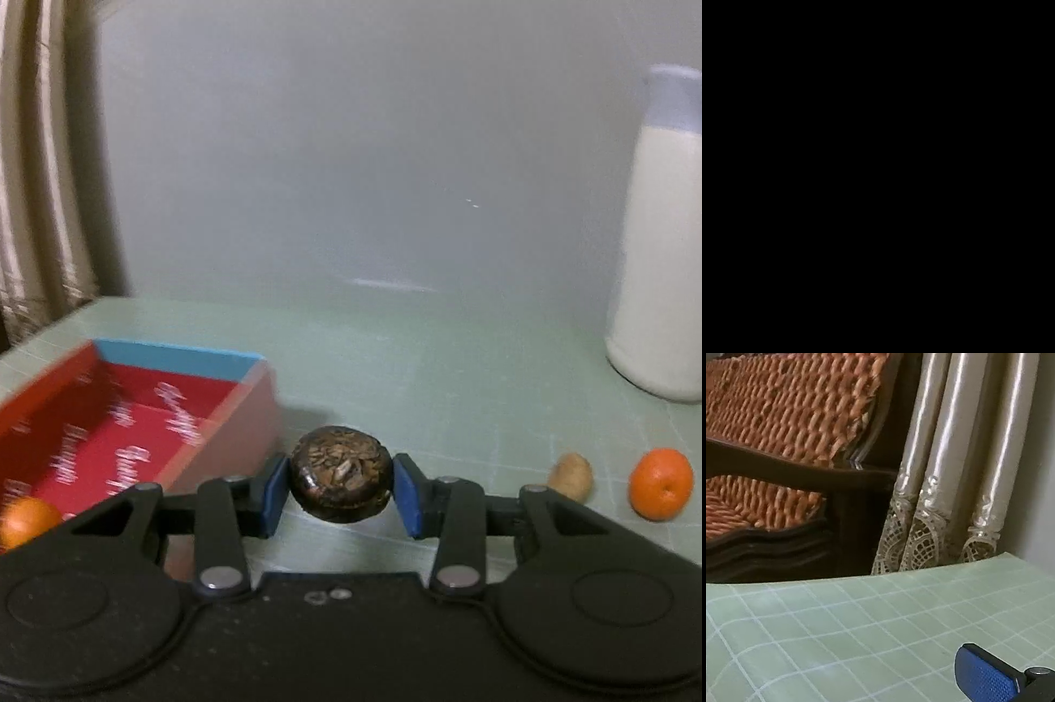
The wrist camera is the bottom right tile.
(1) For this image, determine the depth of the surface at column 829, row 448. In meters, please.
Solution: 0.811 m
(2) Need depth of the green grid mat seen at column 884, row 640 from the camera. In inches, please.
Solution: 11.8 in
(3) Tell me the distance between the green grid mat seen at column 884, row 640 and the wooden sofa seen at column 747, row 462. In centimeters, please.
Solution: 37.4 cm
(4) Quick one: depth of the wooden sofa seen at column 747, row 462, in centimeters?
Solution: 55.5 cm
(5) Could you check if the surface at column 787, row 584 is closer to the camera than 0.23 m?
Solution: No
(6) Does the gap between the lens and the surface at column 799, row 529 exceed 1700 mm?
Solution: No
